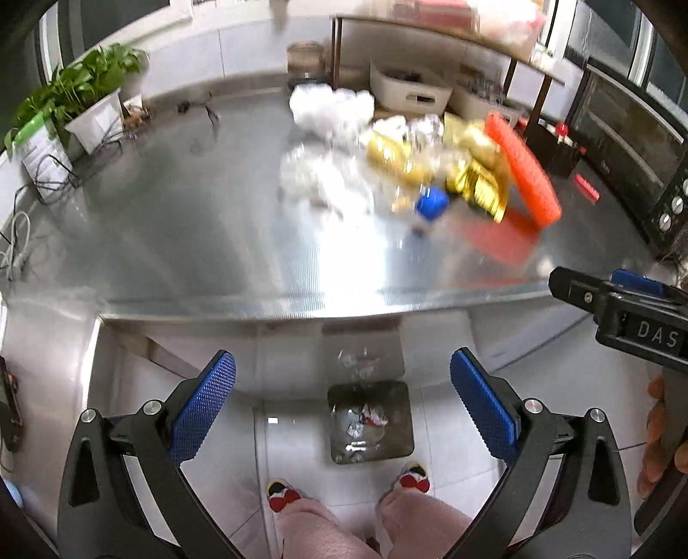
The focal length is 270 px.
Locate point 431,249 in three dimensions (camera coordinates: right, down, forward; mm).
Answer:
(83, -27, 244)

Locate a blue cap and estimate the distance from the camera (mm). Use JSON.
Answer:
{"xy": [432, 204], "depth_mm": 223}

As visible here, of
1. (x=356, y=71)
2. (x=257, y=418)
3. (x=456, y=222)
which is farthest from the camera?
(x=257, y=418)

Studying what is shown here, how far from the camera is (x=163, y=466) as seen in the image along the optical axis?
41 mm

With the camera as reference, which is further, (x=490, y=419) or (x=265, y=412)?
(x=265, y=412)

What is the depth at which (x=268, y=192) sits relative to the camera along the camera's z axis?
10.85 inches

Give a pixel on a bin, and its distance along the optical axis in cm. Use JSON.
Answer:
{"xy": [369, 422], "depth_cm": 54.6}

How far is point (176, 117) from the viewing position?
0.429 m

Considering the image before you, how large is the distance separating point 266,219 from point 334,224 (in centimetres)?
6.9

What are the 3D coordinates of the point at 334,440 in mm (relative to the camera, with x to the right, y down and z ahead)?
(-22, 367, 517)

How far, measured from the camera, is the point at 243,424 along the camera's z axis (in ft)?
2.157

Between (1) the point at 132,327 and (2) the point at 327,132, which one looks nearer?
(1) the point at 132,327

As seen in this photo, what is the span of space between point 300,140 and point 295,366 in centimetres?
35.3

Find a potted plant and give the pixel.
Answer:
[81, 94]

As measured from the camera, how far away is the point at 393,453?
501 mm

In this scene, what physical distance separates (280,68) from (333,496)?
4.208 feet

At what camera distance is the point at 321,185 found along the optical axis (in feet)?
0.852

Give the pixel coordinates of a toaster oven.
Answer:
(628,163)

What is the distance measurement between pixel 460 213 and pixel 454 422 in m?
0.900

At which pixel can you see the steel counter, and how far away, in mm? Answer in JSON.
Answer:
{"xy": [180, 240], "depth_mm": 235}

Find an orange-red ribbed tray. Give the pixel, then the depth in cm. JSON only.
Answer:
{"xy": [522, 170], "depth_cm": 23.5}

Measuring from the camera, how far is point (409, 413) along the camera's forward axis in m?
0.554

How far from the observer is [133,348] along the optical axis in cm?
24.6
